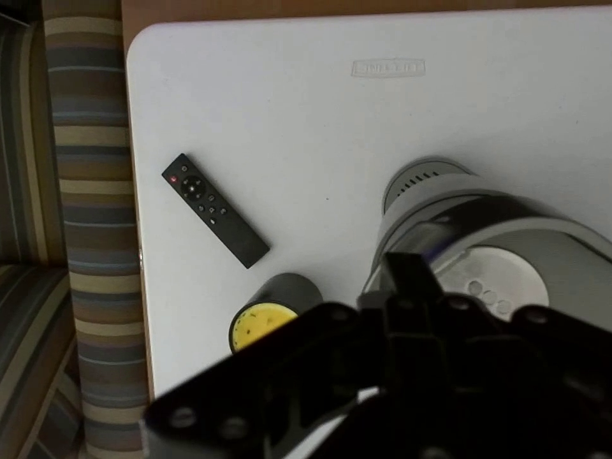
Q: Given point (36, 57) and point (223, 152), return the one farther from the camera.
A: point (36, 57)
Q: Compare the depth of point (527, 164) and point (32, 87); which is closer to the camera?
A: point (527, 164)
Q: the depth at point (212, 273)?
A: 0.582 metres
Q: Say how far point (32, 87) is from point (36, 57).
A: 0.052 metres
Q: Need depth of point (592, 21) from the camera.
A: 0.453 metres
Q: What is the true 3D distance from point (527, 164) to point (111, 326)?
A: 0.586 metres
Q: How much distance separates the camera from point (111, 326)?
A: 0.680 metres
